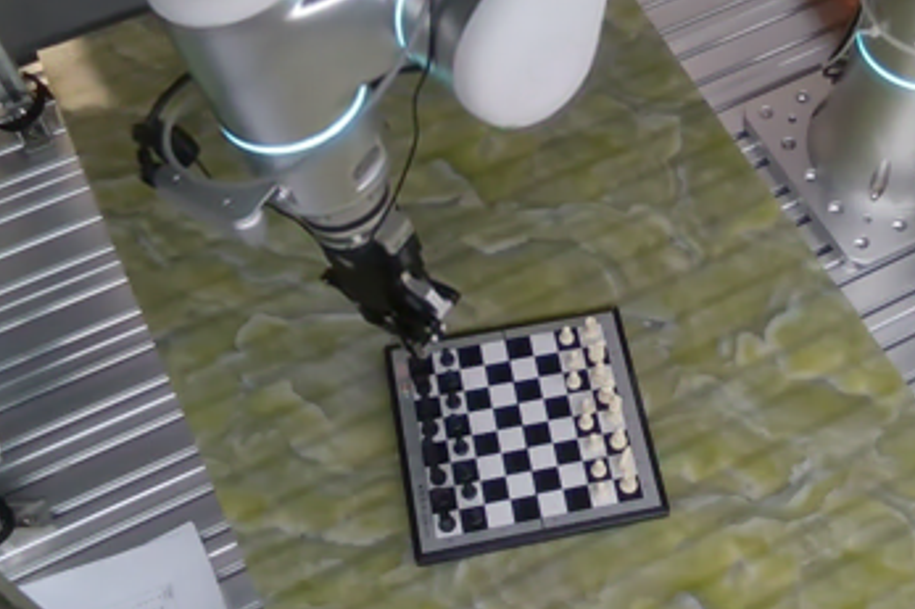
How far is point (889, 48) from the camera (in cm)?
106.2
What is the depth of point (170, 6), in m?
0.682
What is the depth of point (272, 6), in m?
0.693
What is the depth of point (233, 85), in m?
0.732
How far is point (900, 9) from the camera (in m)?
1.023
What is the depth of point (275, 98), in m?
0.744
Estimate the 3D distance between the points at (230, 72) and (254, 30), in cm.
3.6
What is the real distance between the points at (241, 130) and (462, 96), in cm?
16.0
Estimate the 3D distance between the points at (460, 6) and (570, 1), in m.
0.063
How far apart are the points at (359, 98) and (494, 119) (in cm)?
12.5
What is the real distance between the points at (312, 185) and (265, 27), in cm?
13.6
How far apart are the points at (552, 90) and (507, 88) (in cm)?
3.5
